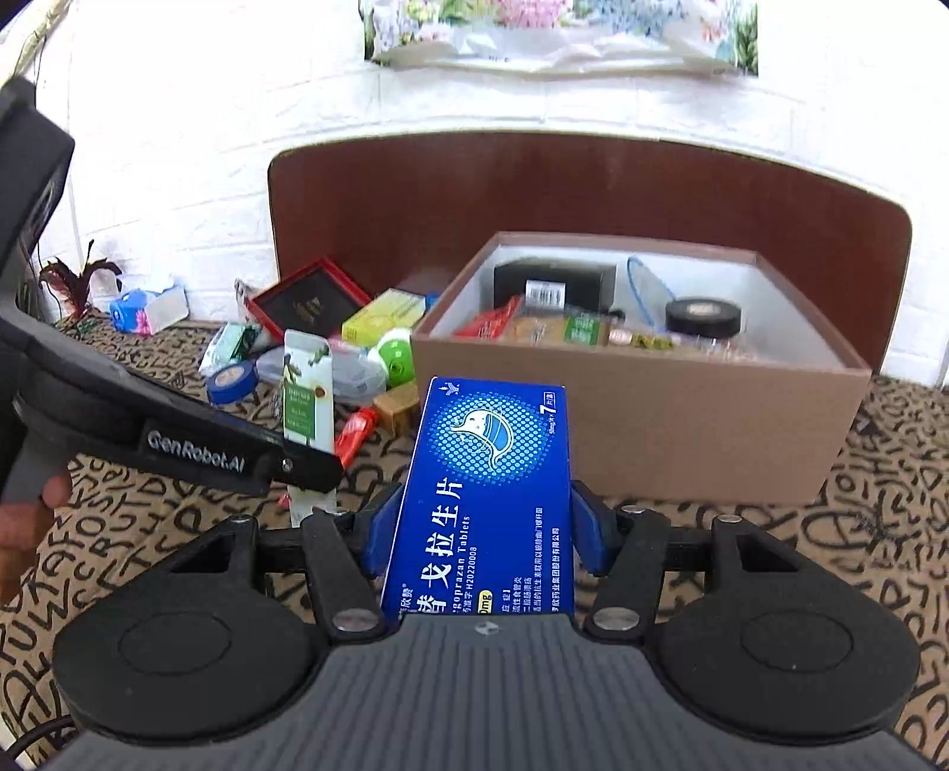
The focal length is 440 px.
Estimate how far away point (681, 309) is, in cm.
40.7
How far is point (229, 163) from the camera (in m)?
0.527
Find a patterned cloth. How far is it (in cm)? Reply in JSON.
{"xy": [126, 520], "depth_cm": 26.1}
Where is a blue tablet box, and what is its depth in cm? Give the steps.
Position in the image: (482, 531)
Edges: (403, 500), (569, 497)
Span in pixels = √((569 - 403)² + (500 - 497)²) = 166 px
True span ≈ 5.0 cm
Distance from the camera = focal length · true span / span in pixels = 440 · 5.0 / 166 = 13.3 cm
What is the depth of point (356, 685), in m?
0.043
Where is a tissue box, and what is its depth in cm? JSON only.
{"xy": [140, 311], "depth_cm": 57.3}
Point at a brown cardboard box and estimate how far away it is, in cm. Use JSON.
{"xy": [670, 426], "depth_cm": 25.8}
